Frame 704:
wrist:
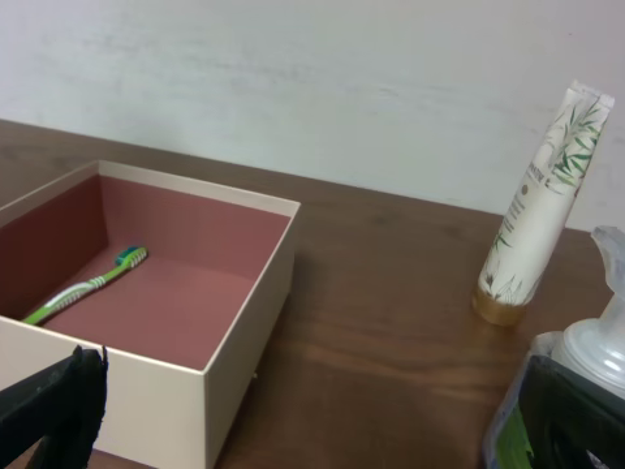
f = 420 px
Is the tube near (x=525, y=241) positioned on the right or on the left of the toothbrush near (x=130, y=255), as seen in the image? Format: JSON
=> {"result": "right"}
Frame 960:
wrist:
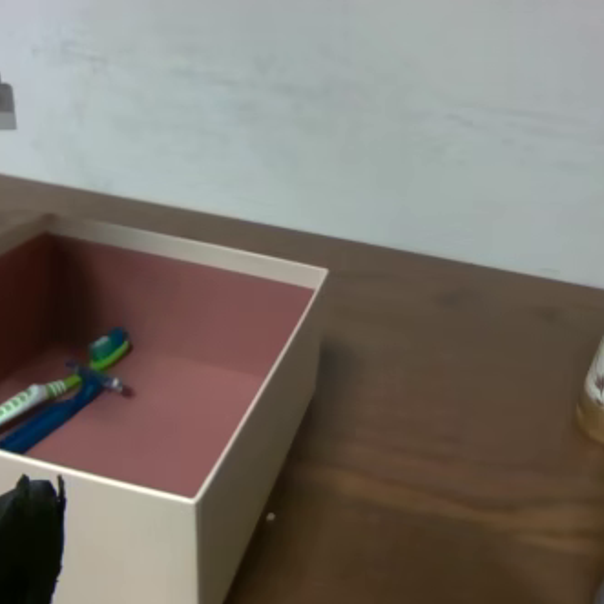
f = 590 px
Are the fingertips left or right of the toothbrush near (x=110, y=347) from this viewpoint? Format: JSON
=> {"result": "right"}
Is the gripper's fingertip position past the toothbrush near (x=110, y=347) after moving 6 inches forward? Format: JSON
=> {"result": false}
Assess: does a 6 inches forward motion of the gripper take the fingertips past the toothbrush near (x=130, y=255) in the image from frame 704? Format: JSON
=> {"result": false}
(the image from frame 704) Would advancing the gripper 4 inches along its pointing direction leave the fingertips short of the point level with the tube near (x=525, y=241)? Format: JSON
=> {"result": true}
